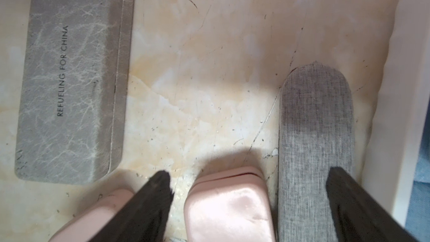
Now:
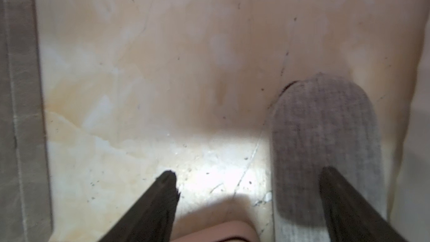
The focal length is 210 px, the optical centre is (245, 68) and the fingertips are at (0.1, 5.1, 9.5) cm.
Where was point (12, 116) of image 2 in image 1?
[115, 72]
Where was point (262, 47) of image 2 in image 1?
[278, 45]
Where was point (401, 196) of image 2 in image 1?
[370, 157]
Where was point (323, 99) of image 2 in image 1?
[316, 76]
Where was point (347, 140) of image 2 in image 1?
[330, 102]
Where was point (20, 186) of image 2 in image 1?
[112, 119]
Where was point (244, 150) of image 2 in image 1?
[261, 115]
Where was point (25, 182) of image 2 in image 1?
[115, 117]
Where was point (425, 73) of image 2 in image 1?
[388, 71]
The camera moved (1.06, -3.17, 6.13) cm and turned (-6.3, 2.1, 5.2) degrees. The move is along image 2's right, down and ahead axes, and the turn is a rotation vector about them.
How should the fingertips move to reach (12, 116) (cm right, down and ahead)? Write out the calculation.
In image 1: (115, 72)
Lens distortion: small
With the camera's turn undone = (115, 72) rotated by (6.3, -2.1, -5.2) degrees = (104, 61)
Shift in x = 104 - 12 = 92 px
Pixels from centre = 104 - 245 = -141 px
Depth = (focal length * move right - pixels from centre * move ahead) / shift = (210 * 1.06 - (-141) * 6.13) / 92 = (222.6 - (-864.33)) / 92 = 1086.93 / 92 = 11.8 cm
Right of the camera ~ -13.2 cm
Down from the camera ~ 2.5 cm
From the fingertips = (right, down, depth) - fingertips = (-13.2, 2.5, 11.8) - (0.1, 5.1, 9.5) = (-13.3, -2.6, 2.3) cm
Is that point where the fingertips would close? no
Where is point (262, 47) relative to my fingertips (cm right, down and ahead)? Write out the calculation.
In image 1: (278, 45)
Lens distortion: small
With the camera's turn undone = (278, 45) rotated by (6.3, -2.1, -5.2) degrees = (267, 19)
Shift in y = 19 - 47 = -28 px
Pixels from centre = 19 - 68 = -49 px
Depth = (focal length * move down - pixels from centre * move ahead) / shift = (210 * (-3.17) - (-49) * 6.13) / (-28) = (-665.7 - (-300.37)) / (-28) = -365.33 / (-28) = 13.0 cm
Right of the camera = (x - centre x) * depth / focal length = (262 - 245) * 13.0 / 210 = 1.1 cm
Down from the camera = (y - centre y) * depth / focal length = (47 - 68) * 13.0 / 210 = -1.3 cm
From the fingertips = (right, down, depth) - fingertips = (1.1, -1.3, 13.0) - (0.1, 5.1, 9.5) = (1.0, -6.4, 3.5) cm
Is that point where the fingertips would close? no
